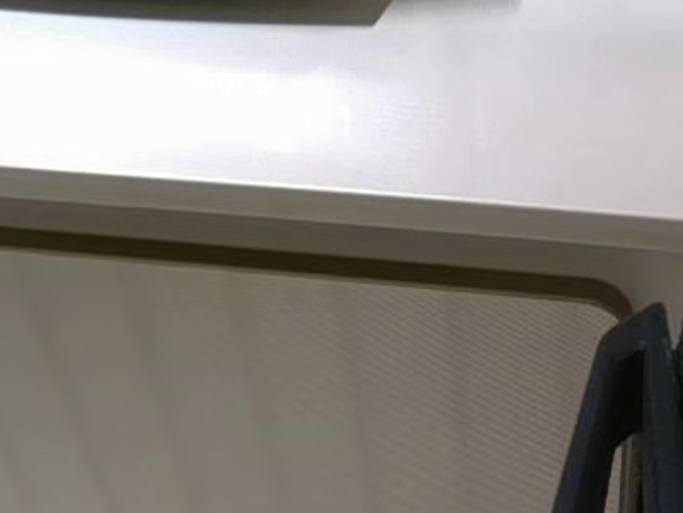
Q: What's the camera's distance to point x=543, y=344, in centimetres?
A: Roughly 42.4 centimetres.
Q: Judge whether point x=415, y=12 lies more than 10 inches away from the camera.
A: Yes
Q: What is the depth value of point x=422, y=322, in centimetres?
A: It's about 43.5 centimetres away.
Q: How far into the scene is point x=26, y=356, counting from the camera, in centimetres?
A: 51.0 centimetres.
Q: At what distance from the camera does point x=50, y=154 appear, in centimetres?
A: Roughly 45.8 centimetres.
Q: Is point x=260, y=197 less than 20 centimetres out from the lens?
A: No
